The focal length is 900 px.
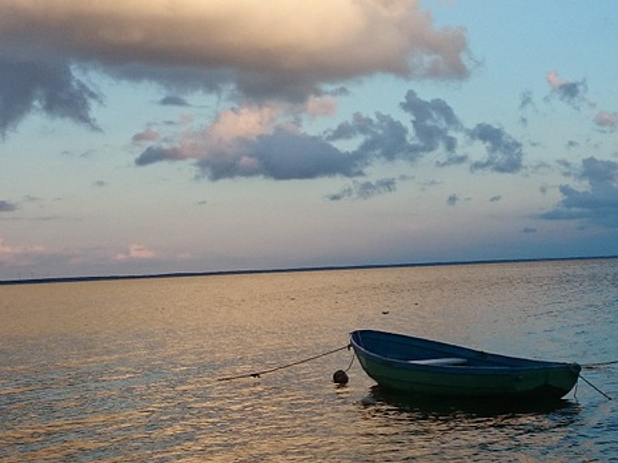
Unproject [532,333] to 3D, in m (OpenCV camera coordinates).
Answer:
(15.43, 7.05, 60.48)

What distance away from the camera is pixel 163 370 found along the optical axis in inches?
1920

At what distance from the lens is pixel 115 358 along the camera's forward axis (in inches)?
2217

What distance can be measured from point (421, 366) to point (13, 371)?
27.2 meters

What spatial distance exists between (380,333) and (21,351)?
33.4m

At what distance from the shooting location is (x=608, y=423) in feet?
87.6

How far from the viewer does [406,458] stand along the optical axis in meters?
23.5

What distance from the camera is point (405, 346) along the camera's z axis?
37.8m

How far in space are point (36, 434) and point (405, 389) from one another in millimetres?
12771

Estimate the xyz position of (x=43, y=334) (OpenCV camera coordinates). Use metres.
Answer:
(-22.48, 8.91, 80.30)

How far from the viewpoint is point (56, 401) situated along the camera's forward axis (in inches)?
1510

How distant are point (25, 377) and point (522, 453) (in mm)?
31738

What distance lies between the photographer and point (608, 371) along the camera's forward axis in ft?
126

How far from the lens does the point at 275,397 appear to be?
1457 inches

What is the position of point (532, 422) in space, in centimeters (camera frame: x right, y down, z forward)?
(709, 606, 2781)

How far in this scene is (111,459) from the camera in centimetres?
2590

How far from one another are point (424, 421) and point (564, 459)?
7.93 m
